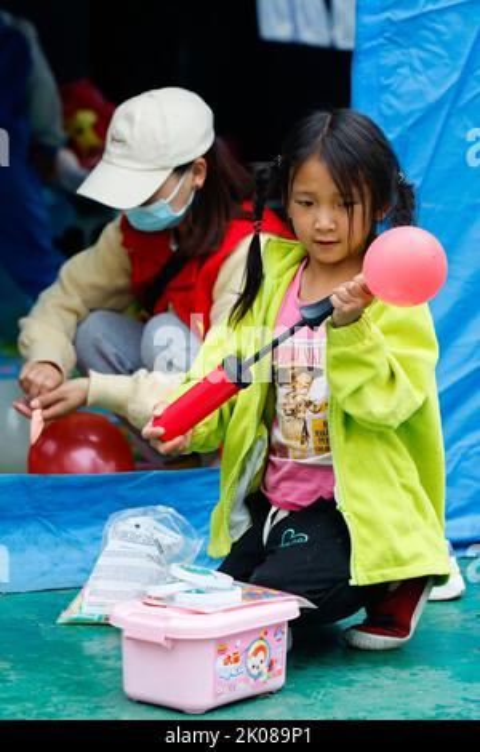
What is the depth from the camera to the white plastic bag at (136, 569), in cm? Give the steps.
Opposite edges: (57, 621), (192, 526)
Actual size parallel to the image plane ≈ 31.1 cm
Apparent size = sqrt((192 - 57)^2 + (621 - 526)^2) = 165 px
Focal length ≈ 2840 px
Depth = focal length * actual size / apparent size = 2840 * 31.1 / 165 = 535.3 cm
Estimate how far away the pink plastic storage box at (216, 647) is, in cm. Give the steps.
Opposite edges: (111, 620), (300, 613)
Actual size parallel to the image plane ≈ 28.3 cm
Apparent size = sqrt((300 - 111)^2 + (620 - 613)^2) = 189 px
Depth = focal length * actual size / apparent size = 2840 * 28.3 / 189 = 425.2 cm
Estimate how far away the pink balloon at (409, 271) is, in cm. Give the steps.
Opposite edges: (362, 266), (447, 266)
Actual size parallel to the image plane ≈ 12.2 cm
Apparent size = 447 - 362 = 85 px
Depth = focal length * actual size / apparent size = 2840 * 12.2 / 85 = 407.6 cm
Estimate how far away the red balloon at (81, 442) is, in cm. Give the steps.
Opposite edges: (27, 456), (133, 456)
Actual size parallel to the image plane ≈ 23.4 cm
Apparent size = 133 - 27 = 106 px
Depth = focal length * actual size / apparent size = 2840 * 23.4 / 106 = 626.9 cm
